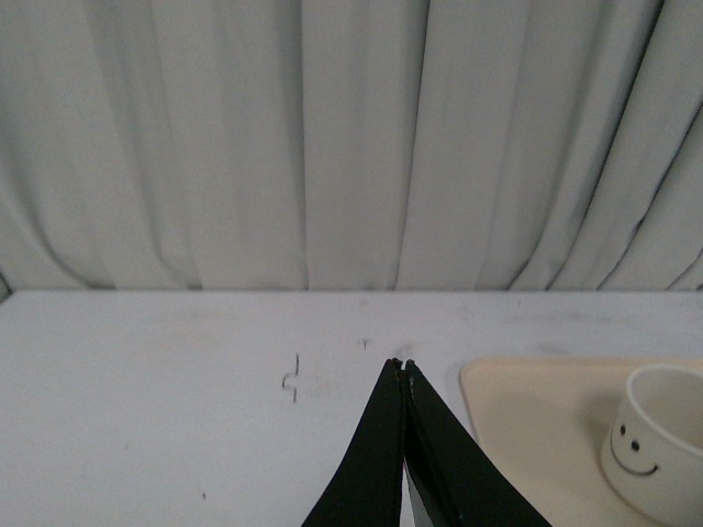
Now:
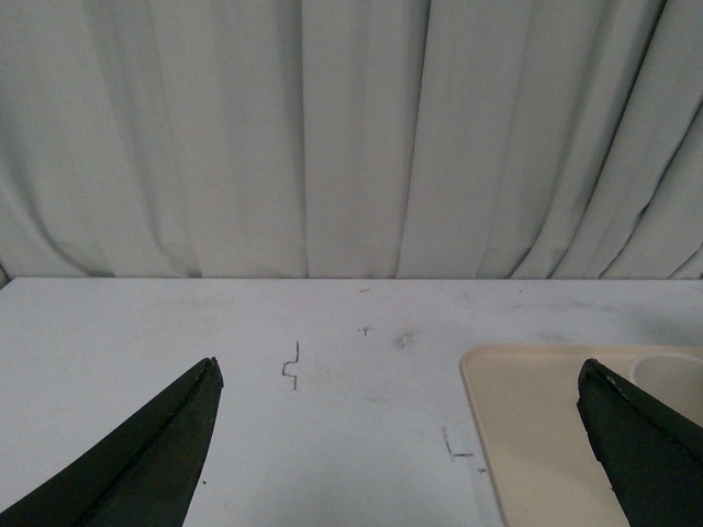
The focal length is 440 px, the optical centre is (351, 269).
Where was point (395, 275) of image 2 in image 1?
[395, 287]
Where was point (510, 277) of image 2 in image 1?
[508, 289]
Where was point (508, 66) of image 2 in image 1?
[504, 82]
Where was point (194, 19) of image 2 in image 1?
[197, 37]
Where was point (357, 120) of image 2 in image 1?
[356, 134]
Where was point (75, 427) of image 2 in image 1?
[74, 441]
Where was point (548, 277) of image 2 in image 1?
[547, 289]
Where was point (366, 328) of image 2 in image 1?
[365, 341]
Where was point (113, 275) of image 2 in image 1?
[114, 287]
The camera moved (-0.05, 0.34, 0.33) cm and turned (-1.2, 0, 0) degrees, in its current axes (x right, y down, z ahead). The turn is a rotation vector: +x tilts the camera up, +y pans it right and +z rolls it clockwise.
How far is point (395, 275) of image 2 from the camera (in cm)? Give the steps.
Same point in image 1: (395, 287)
Lens distortion: small
Corrected for the turn = (395, 287) rotated by (1.2, 0, 0) degrees = (395, 278)
Shift in y = 278 - 275 = 3 px, too small to triangulate
Estimated depth ≈ 58.4 cm
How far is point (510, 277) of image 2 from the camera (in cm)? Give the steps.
Same point in image 1: (508, 289)
Lens distortion: small
Corrected for the turn = (508, 289) rotated by (1.2, 0, 0) degrees = (508, 280)
Shift in y = 280 - 277 = 3 px, too small to triangulate
Estimated depth ≈ 60.1 cm
